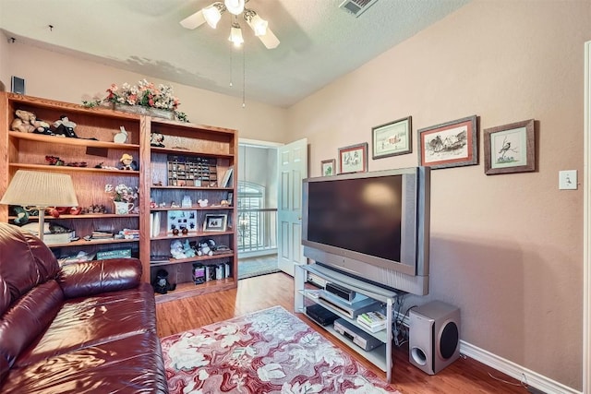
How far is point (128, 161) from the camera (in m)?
2.791
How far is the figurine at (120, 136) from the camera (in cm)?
269.9
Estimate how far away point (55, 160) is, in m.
2.449
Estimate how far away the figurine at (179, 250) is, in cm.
309.6
